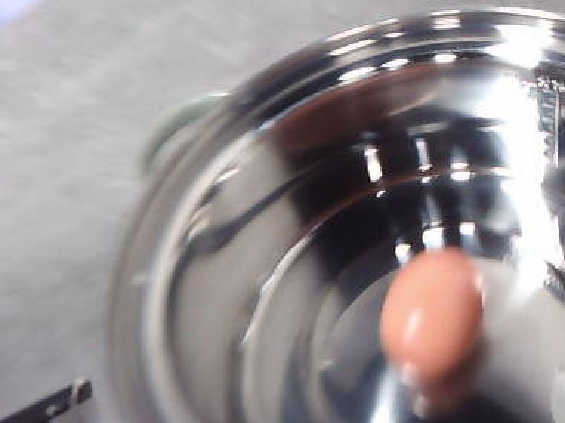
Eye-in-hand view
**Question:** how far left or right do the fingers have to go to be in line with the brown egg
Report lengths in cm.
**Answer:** right by 4.1 centimeters

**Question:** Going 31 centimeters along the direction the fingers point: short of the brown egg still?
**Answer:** no

